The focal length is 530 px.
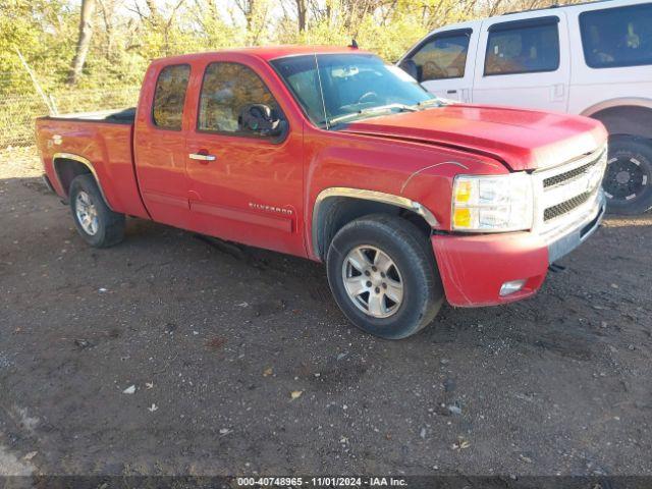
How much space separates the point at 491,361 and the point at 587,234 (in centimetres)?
112

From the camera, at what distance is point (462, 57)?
253 inches

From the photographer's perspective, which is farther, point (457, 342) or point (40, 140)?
point (40, 140)

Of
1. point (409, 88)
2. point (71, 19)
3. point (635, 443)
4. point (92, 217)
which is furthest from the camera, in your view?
point (71, 19)

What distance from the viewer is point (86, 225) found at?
19.0 ft

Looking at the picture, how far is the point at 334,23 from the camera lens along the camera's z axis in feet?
54.7

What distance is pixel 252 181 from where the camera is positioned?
390cm

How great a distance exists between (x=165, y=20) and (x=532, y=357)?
14.6 metres

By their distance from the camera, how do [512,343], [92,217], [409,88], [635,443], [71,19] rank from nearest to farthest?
1. [635,443]
2. [512,343]
3. [409,88]
4. [92,217]
5. [71,19]

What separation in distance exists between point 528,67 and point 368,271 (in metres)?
3.76

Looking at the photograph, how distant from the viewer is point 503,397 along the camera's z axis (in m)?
2.93

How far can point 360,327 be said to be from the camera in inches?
143

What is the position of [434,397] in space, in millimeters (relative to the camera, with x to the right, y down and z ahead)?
(603, 852, 2963)

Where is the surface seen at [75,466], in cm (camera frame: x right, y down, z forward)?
(-123, 109, 263)

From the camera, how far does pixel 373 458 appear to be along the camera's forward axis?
8.40 feet

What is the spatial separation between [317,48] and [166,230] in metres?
2.96

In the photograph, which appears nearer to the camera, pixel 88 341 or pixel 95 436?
pixel 95 436

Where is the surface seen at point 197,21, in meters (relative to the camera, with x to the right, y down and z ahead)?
(-3.52, -6.08, 14.57)

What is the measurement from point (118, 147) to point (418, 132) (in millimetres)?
2954

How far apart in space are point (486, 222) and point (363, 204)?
899mm

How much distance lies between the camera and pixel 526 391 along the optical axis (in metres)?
2.96

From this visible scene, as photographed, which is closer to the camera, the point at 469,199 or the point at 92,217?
the point at 469,199

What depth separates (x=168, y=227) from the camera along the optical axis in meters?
6.35
